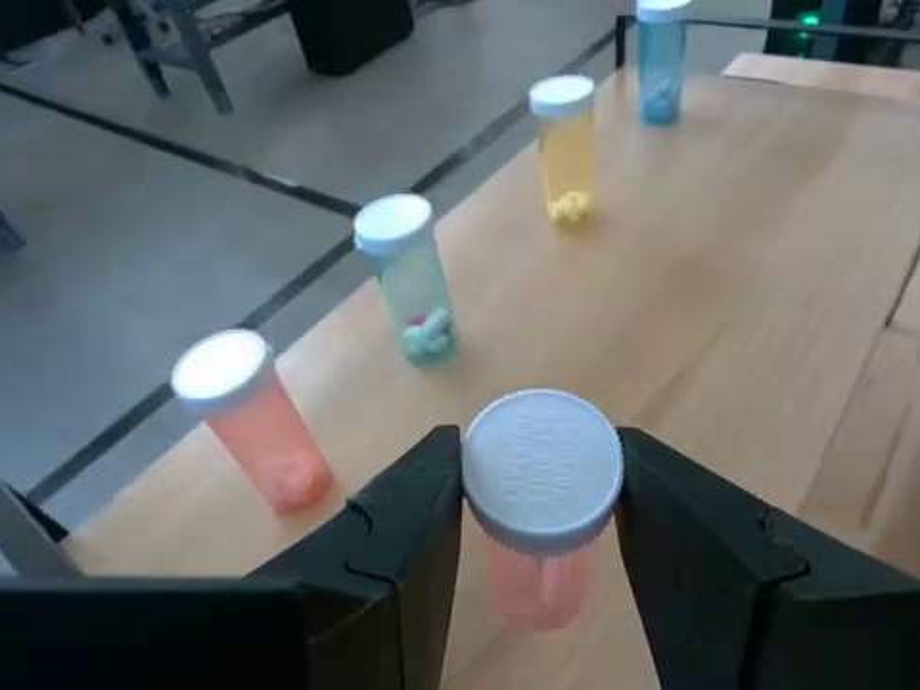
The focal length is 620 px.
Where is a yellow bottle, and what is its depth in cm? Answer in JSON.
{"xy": [560, 94], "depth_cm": 25.3}
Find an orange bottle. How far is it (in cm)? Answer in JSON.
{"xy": [225, 374], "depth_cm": 17.0}
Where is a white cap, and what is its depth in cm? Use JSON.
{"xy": [539, 449], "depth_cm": 9.9}
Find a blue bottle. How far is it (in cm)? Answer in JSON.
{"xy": [660, 31], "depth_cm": 30.8}
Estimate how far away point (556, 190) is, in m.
0.281
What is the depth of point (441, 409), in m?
0.221
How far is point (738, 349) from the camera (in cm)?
22.0
